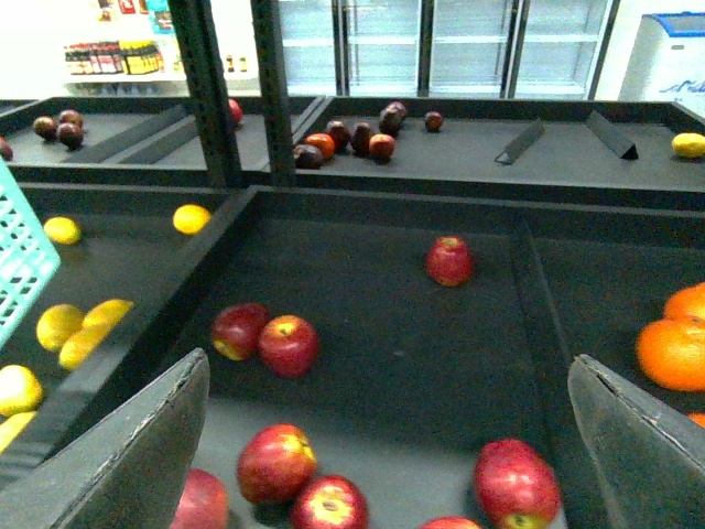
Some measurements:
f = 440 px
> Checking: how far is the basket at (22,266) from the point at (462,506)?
0.554 meters
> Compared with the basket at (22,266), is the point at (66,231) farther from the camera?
Yes
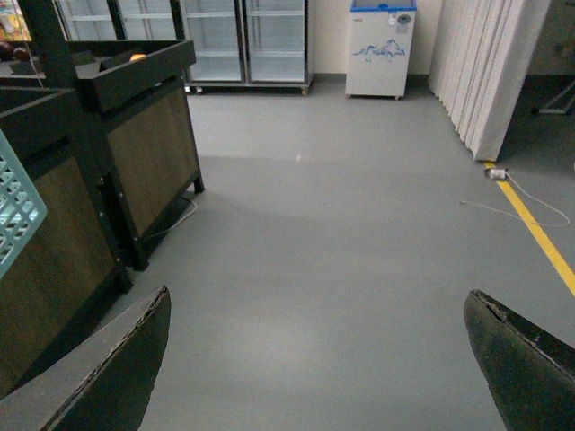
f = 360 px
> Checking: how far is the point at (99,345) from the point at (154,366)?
0.020 meters
